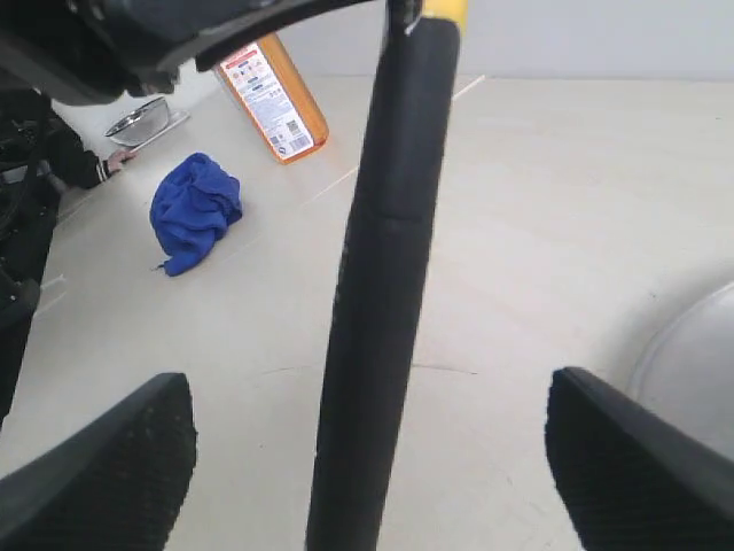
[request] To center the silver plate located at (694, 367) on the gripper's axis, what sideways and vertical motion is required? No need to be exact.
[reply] Right 16 cm; down 7 cm.
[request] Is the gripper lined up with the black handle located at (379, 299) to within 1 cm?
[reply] Nope.
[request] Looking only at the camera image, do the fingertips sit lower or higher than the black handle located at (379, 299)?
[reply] Lower.
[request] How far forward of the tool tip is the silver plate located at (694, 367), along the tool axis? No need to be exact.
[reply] 13 cm.
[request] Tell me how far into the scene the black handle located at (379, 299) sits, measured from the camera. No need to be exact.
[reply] 11 cm.
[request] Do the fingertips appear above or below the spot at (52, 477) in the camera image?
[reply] Above.
